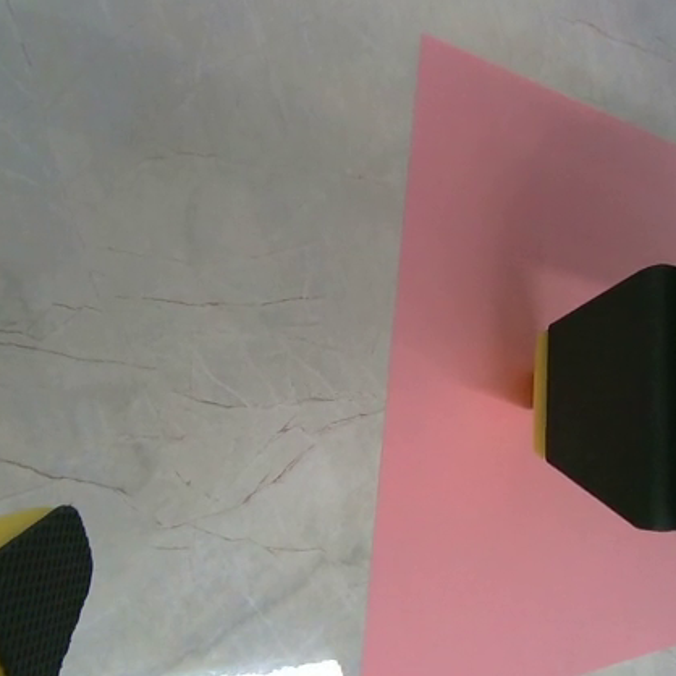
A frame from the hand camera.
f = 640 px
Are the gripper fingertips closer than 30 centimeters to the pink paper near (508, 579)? yes
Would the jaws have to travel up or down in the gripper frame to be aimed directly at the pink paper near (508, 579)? down
